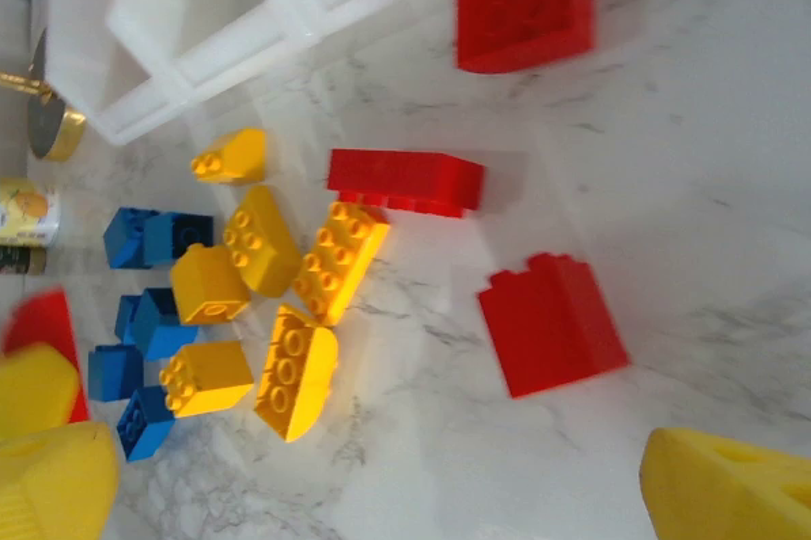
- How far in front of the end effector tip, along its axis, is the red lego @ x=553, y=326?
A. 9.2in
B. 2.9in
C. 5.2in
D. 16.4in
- B
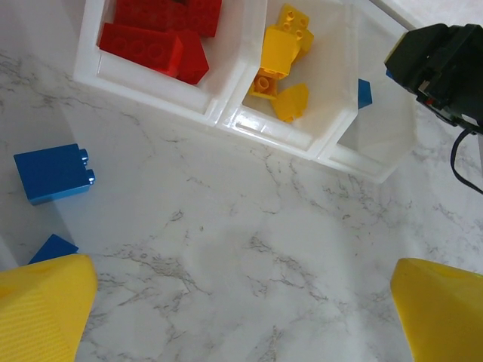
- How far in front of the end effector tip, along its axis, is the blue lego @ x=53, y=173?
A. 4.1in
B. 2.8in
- A
